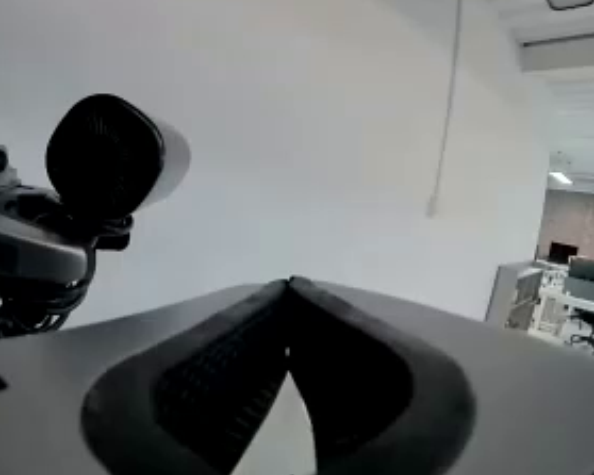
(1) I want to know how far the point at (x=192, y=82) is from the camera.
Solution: 27.2 inches
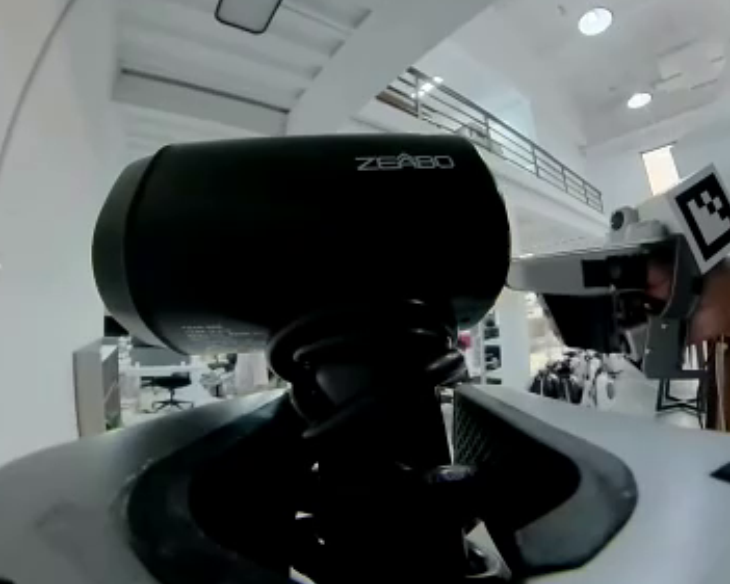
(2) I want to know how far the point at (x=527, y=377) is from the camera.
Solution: 125.1 inches
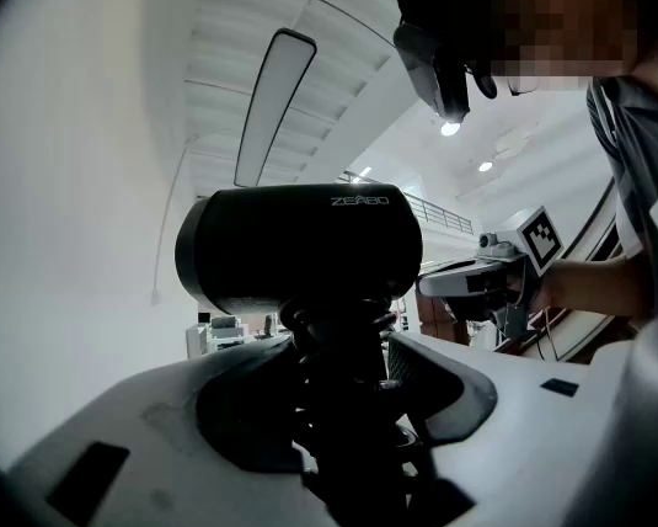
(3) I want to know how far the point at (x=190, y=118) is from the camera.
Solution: 38.8 inches
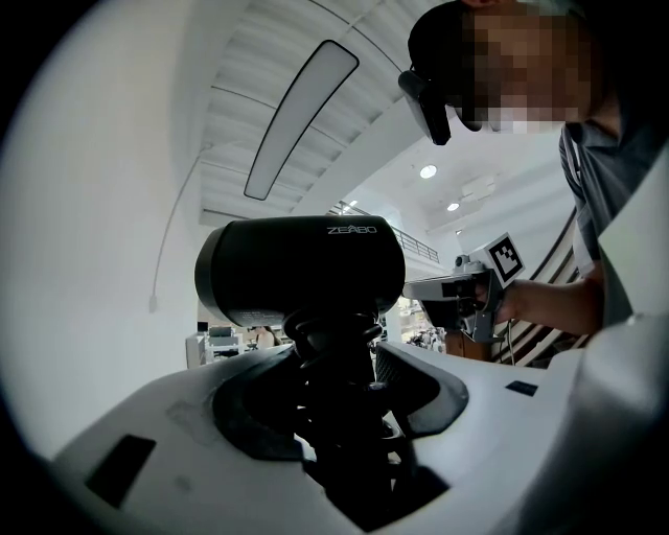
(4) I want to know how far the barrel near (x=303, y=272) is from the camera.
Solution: 3.9 inches
